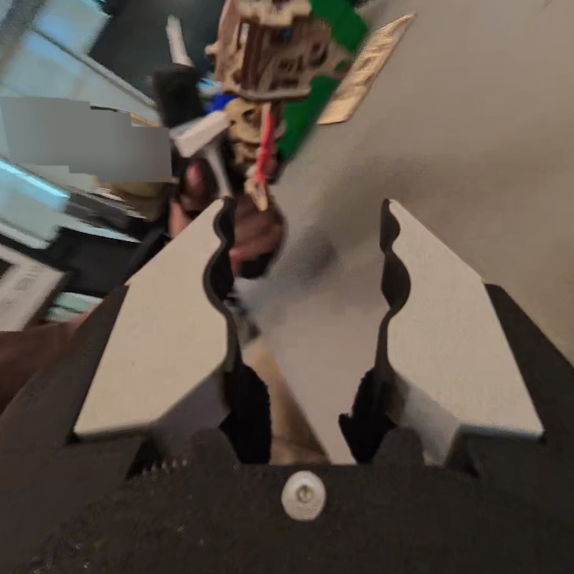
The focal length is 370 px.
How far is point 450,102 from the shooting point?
278 mm

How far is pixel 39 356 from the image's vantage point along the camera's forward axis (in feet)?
1.35

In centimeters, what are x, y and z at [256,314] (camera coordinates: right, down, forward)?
(-3.0, 2.5, 41.0)

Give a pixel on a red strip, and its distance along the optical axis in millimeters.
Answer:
[266,154], 193 millimeters

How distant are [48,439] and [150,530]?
2.6 cm

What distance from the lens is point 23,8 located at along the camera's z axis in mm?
3712

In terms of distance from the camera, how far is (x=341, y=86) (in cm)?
53.2

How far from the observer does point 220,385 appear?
74 millimetres

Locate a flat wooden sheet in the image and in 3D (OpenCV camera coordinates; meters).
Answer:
[372, 65], at (0.117, -0.302, 0.461)

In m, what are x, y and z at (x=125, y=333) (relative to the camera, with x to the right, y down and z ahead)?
(-0.033, 0.009, 0.083)

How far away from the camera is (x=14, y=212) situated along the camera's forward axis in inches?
195.56

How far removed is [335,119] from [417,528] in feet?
1.65

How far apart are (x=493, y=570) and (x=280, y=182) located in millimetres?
565

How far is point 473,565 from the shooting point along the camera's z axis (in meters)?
0.05

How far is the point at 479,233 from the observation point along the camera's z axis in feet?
0.65
